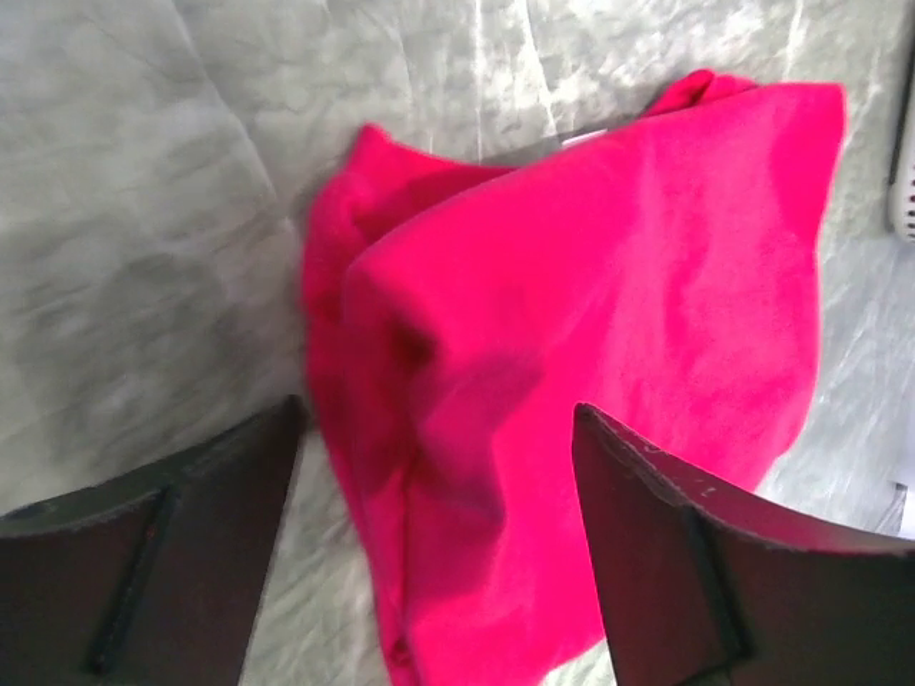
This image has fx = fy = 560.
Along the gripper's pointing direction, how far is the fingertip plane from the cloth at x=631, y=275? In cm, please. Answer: 6.1 cm
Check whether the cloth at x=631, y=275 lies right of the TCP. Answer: yes
